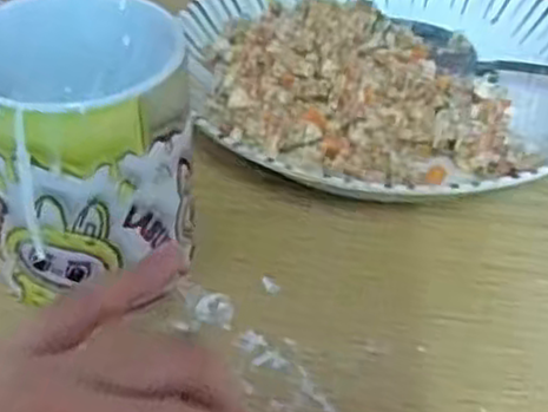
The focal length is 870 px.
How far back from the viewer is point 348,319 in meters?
0.33

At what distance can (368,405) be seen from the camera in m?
0.30

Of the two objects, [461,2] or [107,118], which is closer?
[107,118]

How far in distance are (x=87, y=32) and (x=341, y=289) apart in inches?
5.44

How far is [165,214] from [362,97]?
0.12 meters

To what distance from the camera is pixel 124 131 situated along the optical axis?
280mm

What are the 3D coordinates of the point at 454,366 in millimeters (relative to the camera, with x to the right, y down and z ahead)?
(65, 57, 312)

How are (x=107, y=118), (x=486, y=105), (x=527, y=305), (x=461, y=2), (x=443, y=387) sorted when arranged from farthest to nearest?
(x=461, y=2) → (x=486, y=105) → (x=527, y=305) → (x=443, y=387) → (x=107, y=118)

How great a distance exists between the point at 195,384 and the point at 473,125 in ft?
0.74

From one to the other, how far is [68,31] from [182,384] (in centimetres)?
15.9

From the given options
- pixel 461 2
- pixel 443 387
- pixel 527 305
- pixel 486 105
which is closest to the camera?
pixel 443 387

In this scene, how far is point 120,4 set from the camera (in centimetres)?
32.6

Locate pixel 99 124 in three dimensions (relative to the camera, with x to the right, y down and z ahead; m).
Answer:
(-0.055, -0.026, 0.274)

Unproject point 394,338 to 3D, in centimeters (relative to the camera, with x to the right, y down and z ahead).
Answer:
(4.5, 4.9, 32.2)

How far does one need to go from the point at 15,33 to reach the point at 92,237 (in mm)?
79

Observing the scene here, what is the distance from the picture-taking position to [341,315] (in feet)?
1.08

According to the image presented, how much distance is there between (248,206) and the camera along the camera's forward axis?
14.77 inches

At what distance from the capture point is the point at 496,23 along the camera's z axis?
47.4 cm

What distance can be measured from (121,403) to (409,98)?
0.792 feet

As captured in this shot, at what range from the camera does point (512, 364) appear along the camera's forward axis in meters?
0.31

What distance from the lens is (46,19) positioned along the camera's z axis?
1.026ft

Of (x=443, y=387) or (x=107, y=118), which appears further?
(x=443, y=387)
